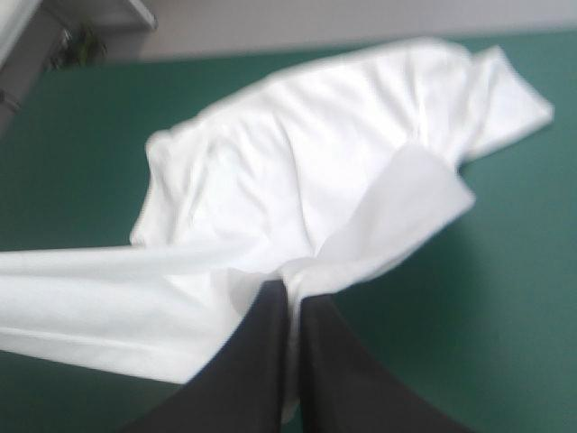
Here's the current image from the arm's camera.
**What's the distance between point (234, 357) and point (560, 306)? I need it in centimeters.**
Around 38.4 centimeters.

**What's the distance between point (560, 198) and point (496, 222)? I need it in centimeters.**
Around 5.9 centimeters.

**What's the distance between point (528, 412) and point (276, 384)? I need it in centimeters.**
Around 35.8 centimeters.

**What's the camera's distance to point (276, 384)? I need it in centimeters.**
7.6 centimeters from the camera.

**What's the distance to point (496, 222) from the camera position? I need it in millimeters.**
Maybe 423 millimeters.

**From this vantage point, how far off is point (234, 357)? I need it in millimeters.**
It's about 81 millimeters away.

